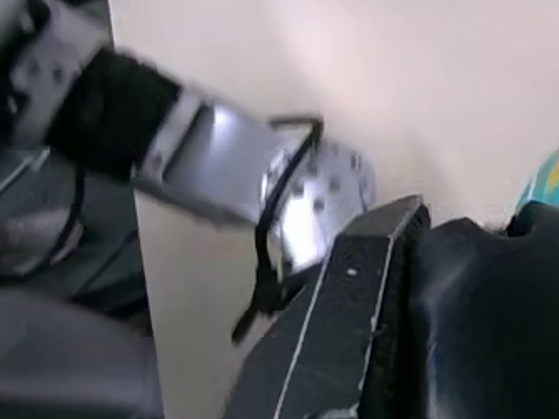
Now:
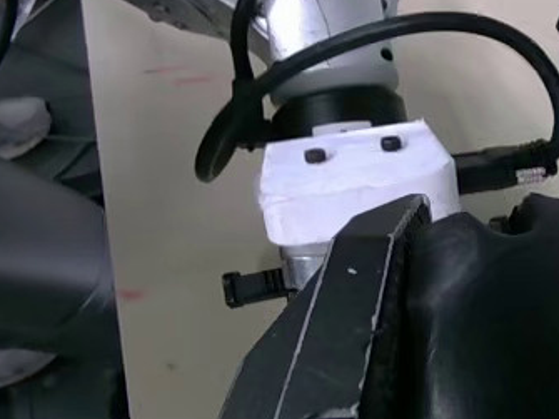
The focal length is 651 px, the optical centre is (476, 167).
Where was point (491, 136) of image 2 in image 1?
hidden
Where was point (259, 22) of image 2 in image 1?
[275, 231]
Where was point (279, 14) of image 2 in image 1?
[289, 225]
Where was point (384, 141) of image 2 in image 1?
hidden
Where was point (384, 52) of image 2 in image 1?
hidden
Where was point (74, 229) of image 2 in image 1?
[121, 359]
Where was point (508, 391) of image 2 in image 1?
on the gripper
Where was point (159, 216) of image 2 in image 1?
[197, 368]
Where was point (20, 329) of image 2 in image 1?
out of view
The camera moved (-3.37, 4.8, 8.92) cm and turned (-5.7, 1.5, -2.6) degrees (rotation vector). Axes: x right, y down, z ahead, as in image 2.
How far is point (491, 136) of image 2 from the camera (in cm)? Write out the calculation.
Match in image 1: hidden, so can't triangulate
Depth: about 30.8 cm
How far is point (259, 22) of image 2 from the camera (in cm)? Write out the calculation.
Match in image 1: (275, 231)
Lens distortion: small
Corrected for the turn = (275, 231) rotated by (5.7, -1.5, 2.6) degrees = (256, 157)
Parallax in y = 157 - 22 = 135 px
Pixels from centre = 157 - 167 = -10 px
Depth = (focal length * move down - pixels from centre * move ahead) / parallax = (651 * 4.8 - (-10) * 8.92) / 135 = (3124.8 - (-89.2)) / 135 = 3214 / 135 = 23.8 cm
